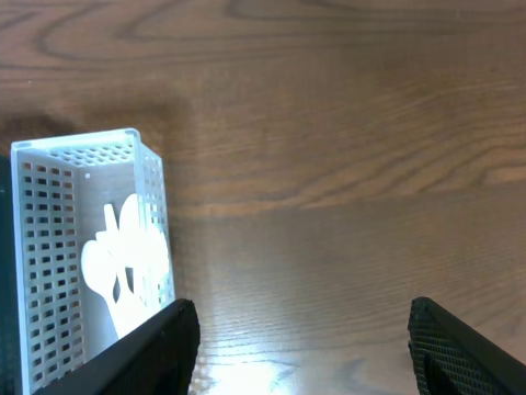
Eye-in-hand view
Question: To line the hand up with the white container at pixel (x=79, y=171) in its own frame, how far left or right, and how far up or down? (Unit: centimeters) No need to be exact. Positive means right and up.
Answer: -26, -8

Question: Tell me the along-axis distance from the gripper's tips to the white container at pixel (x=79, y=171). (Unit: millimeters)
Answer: 318

